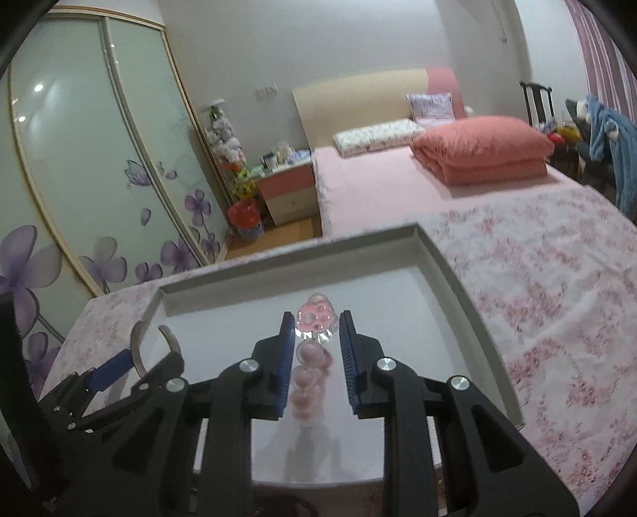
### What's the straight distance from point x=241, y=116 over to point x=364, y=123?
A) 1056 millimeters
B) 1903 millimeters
A) 1056 millimeters

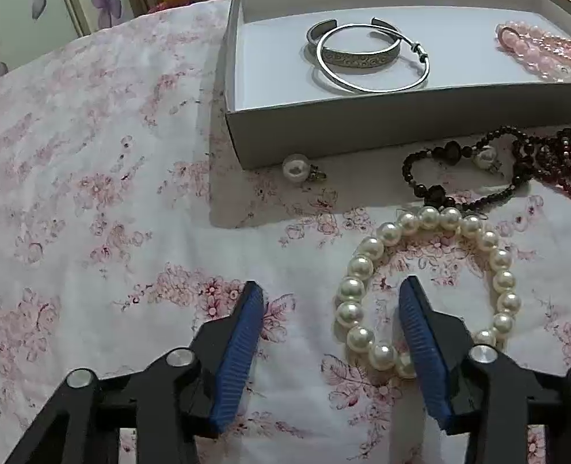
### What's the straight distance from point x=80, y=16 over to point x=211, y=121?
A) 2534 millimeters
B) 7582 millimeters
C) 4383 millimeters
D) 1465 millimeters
D) 1465 millimeters

